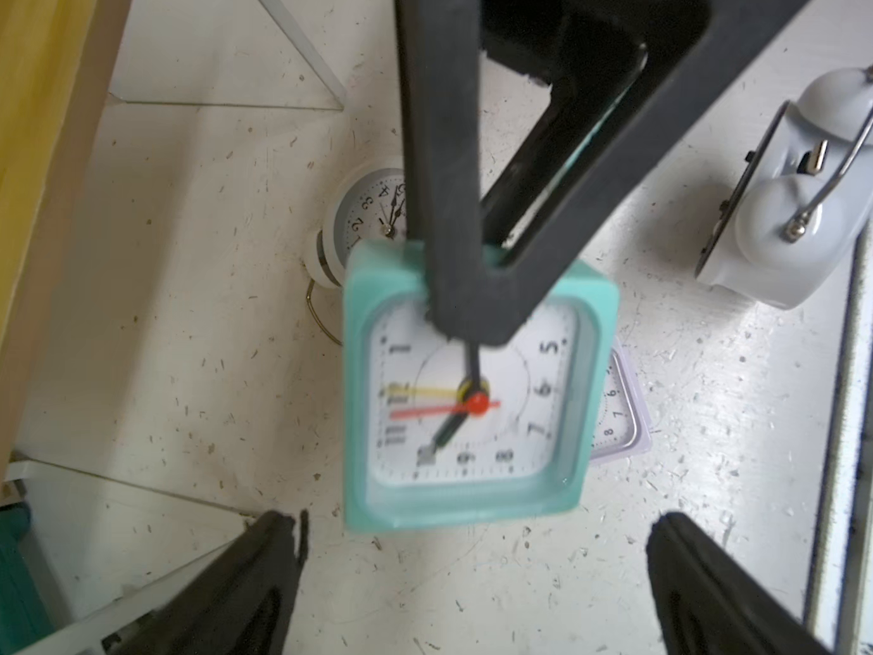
The along-axis distance from the fingertips to the mint clock located at (470, 422) works out to 1.2cm.
The TCP, moving up or down in the tool frame to center on the mint clock located at (470, 422), needs to go 1.9cm up.
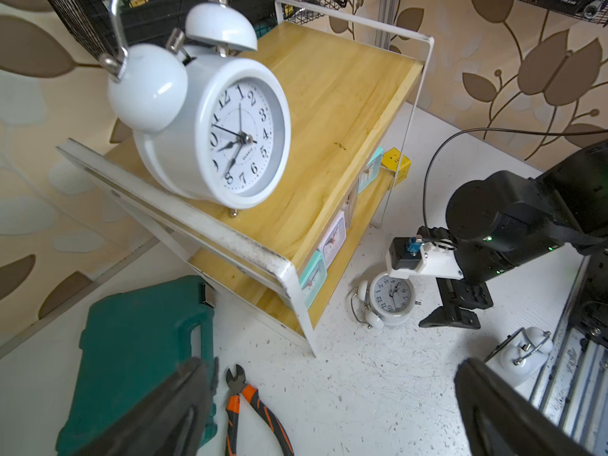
The along-axis distance from the fingertips to the pliers located at (239, 386) works out to 19.2cm.
The TCP, moving up or down in the tool frame to center on the pliers located at (239, 386), needs to go 30.9cm down.
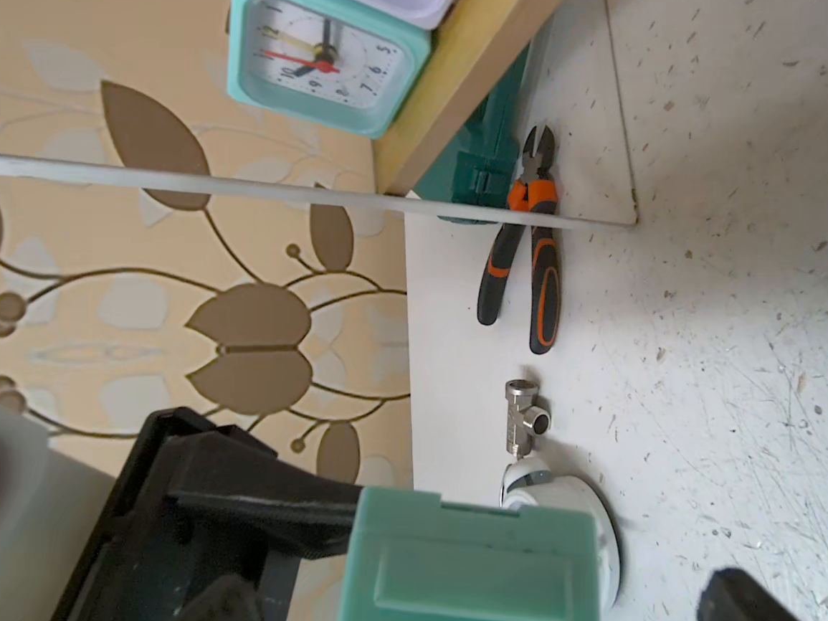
The along-axis distance from the fingertips to the pliers located at (533, 195) works out to 28.9cm.
The TCP, moving up or down in the tool frame to center on the mint square plastic clock located at (327, 61), needs to go 9.2cm up.
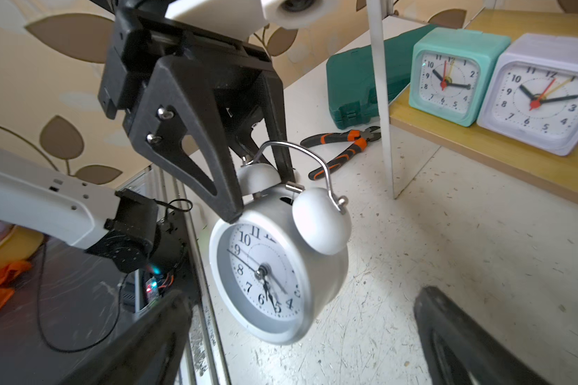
The along-axis distance from the fingertips to the round white clock located at (278, 281) works out to 2.6cm.
